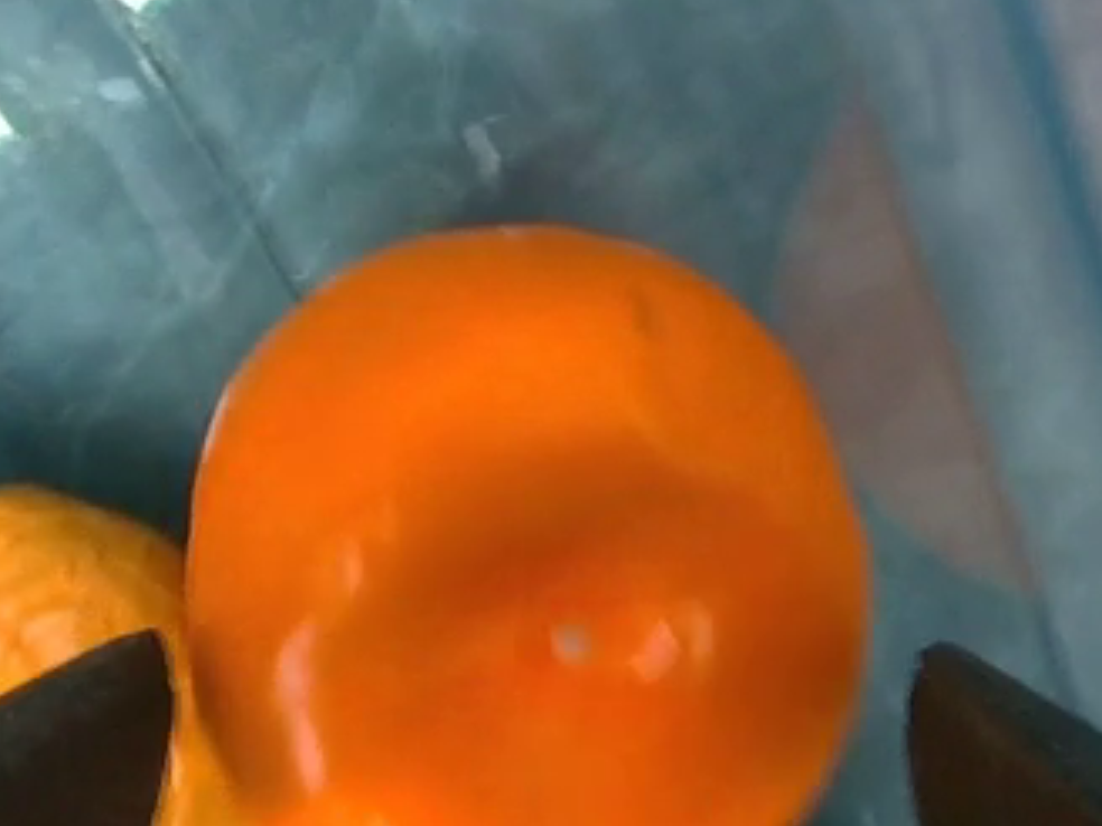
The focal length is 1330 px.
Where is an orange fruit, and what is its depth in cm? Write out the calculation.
Pixel: (532, 592)
Opposite edges: (189, 599), (868, 599)
Size in the image = 868 - 189 = 679 px
Real size ≈ 7.4 cm
Distance from the camera = focal length * real size / size in the image = 1330 * 7.4 / 679 = 14.5 cm
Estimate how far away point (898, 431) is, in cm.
19.2
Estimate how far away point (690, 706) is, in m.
0.14
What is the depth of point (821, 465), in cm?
14.4
